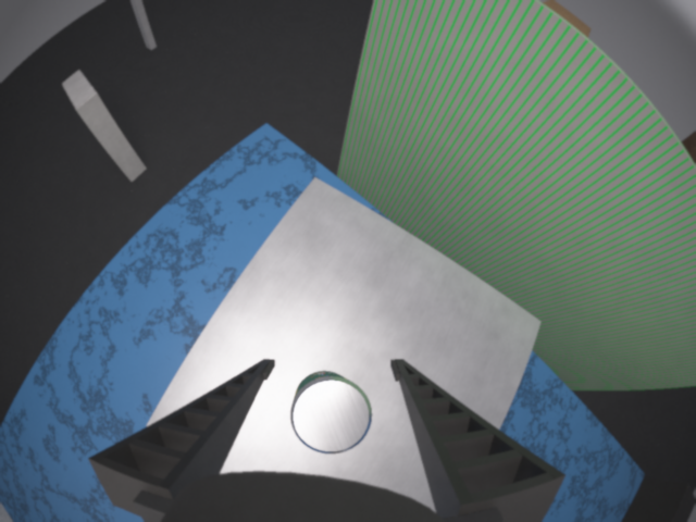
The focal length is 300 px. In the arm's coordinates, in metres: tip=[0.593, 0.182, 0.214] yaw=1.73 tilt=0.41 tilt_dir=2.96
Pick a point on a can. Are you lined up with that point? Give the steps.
Can: pixel (330, 412)
Going straight down, the gripper lands at: (318, 358)
Gap right in the image ≈ 0.007 m
Gap up in the image ≈ -0.048 m
Image right, in the arm's axes = (cos(yaw), sin(yaw)) = (cos(1.73), sin(1.73)) = (-0.159, 0.987)
Image up, in the arm's axes = (-sin(yaw), cos(yaw)) = (-0.987, -0.159)
Move = gap right × image right + gap up × image up = 0.007 × (-0.159, 0.987) + (-0.048) × (-0.987, -0.159) = (0.046, 0.015) m
Goal = tip + move = (0.593, 0.182) + (0.046, 0.015) = (0.639, 0.197) m
Length of the move = √(0.046² + 0.015²) = 0.048 m
Lined up (within 0.02 m)? 0.048 ≥ 0.02, so no
